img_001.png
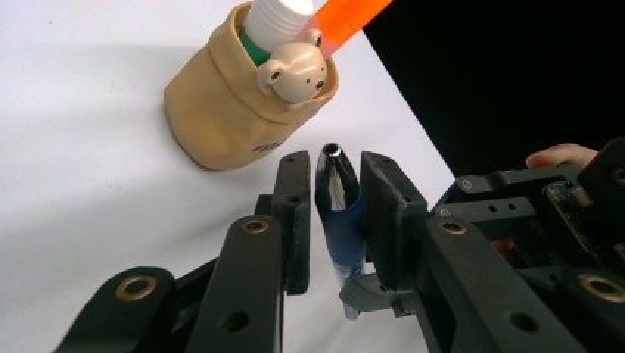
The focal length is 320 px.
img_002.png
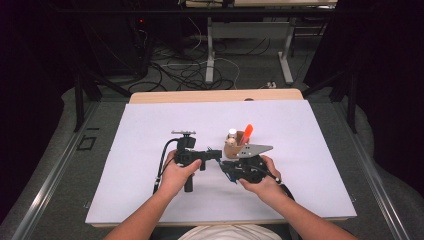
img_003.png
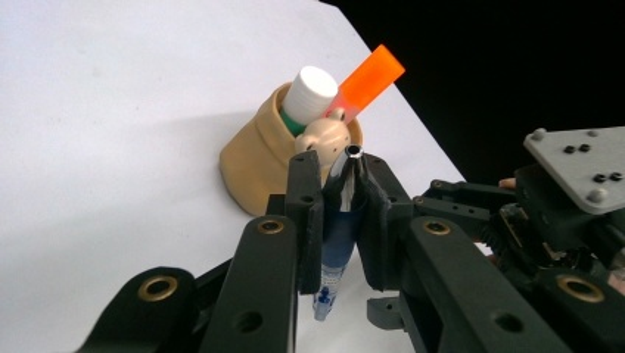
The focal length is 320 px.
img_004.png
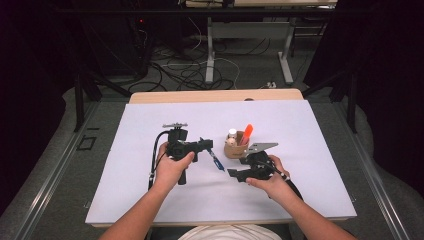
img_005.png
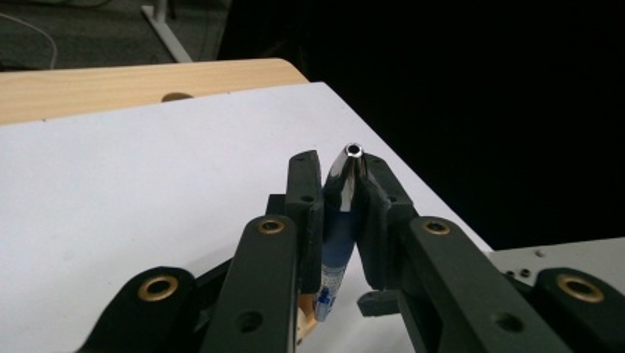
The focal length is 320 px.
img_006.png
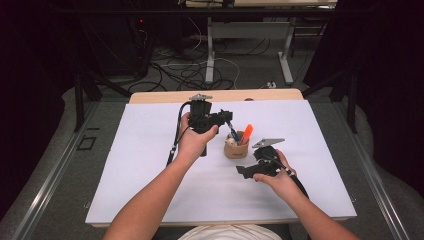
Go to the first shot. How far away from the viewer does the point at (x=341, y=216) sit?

Its depth is about 10 cm.

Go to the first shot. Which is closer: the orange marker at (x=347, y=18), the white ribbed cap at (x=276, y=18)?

That would be the white ribbed cap.

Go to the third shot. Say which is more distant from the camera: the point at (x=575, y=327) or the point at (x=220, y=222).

The point at (x=220, y=222) is further away.

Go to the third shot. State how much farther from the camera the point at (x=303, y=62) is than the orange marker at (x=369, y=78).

Something like 18 cm.

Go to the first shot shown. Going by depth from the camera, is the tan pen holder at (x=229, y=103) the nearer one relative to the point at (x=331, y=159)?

No

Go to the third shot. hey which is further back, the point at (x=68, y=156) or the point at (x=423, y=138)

The farther one is the point at (x=423, y=138).

